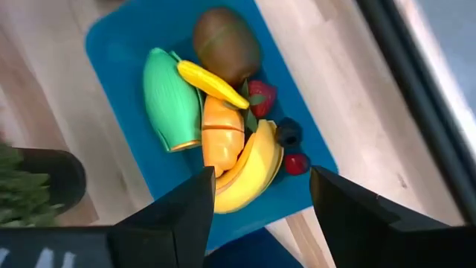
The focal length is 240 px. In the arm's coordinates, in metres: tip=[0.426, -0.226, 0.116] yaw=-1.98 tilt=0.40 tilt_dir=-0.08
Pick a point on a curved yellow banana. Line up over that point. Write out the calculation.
Curved yellow banana: pixel (249, 175)
Going straight down, the gripper lands at: (270, 159)
Gap right in the image ≈ -0.017 m
Gap up in the image ≈ -0.013 m
Image right, in the arm's axes = (cos(yaw), sin(yaw)) = (cos(-1.98), sin(-1.98)) = (-0.398, -0.917)
Image up, in the arm's axes = (-sin(yaw), cos(yaw)) = (0.917, -0.398)
Move = gap right × image right + gap up × image up = -0.017 × (-0.398, -0.917) + (-0.013) × (0.917, -0.398) = (-0.005, 0.021) m
New position = tip + move = (0.426, -0.226) + (-0.005, 0.021) = (0.421, -0.205) m
Length of the move = √((-0.005)² + 0.021²) = 0.022 m
Lined up already (within 0.02 m)? 0.022 ≥ 0.02, so no
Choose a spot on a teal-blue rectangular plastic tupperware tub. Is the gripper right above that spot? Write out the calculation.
Teal-blue rectangular plastic tupperware tub: pixel (119, 45)
Going straight down, the gripper lands at: (270, 159)
Gap right in the image ≈ -0.125 m
Gap up in the image ≈ 0.094 m
Image right, in the arm's axes = (cos(yaw), sin(yaw)) = (cos(-1.98), sin(-1.98)) = (-0.398, -0.917)
Image up, in the arm's axes = (-sin(yaw), cos(yaw)) = (0.917, -0.398)
Move = gap right × image right + gap up × image up = -0.125 × (-0.398, -0.917) + 0.094 × (0.917, -0.398) = (0.136, 0.077) m
New position = tip + move = (0.426, -0.226) + (0.136, 0.077) = (0.562, -0.149) m
Length of the move = √(0.136² + 0.077²) = 0.156 m
Lined up (within 0.02 m)? 0.156 ≥ 0.02, so no
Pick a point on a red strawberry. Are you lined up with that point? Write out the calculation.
Red strawberry: pixel (262, 97)
Going straight down, the gripper lands at: (270, 159)
Gap right in the image ≈ -0.007 m
Gap up in the image ≈ 0.051 m
Image right, in the arm's axes = (cos(yaw), sin(yaw)) = (cos(-1.98), sin(-1.98)) = (-0.398, -0.917)
Image up, in the arm's axes = (-sin(yaw), cos(yaw)) = (0.917, -0.398)
Move = gap right × image right + gap up × image up = -0.007 × (-0.398, -0.917) + 0.051 × (0.917, -0.398) = (0.050, -0.014) m
New position = tip + move = (0.426, -0.226) + (0.050, -0.014) = (0.476, -0.240) m
Length of the move = √(0.050² + (-0.014)²) = 0.052 m
Lined up (within 0.02 m)? 0.052 ≥ 0.02, so no
